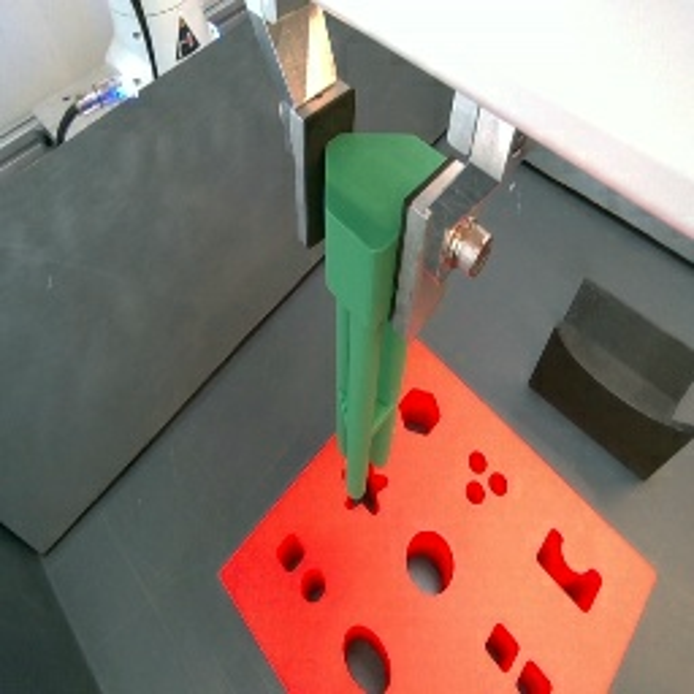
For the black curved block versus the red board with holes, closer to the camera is the red board with holes.
